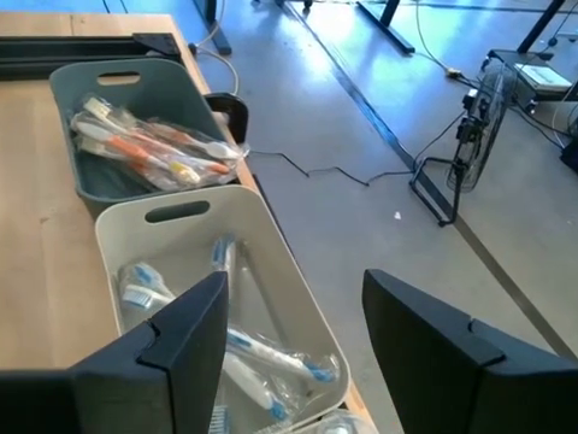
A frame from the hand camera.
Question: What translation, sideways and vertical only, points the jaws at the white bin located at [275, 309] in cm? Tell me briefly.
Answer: It needs 0.2 centimeters left and 14.2 centimeters down.

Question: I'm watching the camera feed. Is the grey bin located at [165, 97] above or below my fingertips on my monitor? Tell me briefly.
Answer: The grey bin located at [165, 97] appears above the fingertips in the photo.

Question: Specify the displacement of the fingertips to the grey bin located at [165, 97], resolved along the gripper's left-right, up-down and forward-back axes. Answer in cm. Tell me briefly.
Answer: 13.0 centimeters left, 2.7 centimeters up and 38.4 centimeters forward, relative to the hand.

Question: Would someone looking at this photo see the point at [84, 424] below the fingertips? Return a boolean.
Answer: True.

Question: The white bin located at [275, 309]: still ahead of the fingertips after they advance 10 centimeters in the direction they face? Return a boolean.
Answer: true

